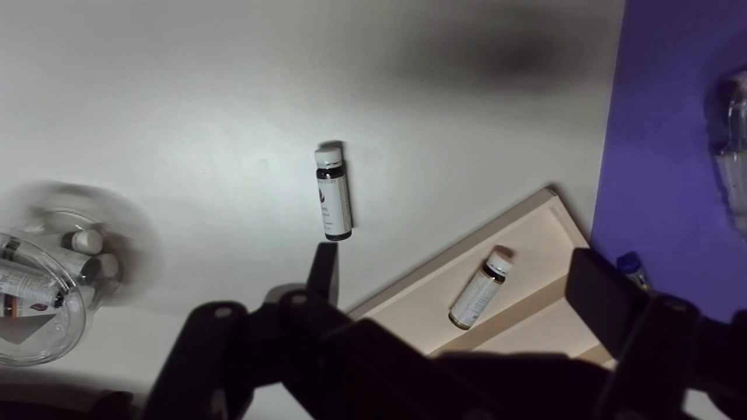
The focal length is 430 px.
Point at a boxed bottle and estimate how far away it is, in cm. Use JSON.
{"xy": [478, 295], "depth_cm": 38.6}
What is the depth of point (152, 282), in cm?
40.8
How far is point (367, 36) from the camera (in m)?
0.333
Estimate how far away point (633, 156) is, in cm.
36.6
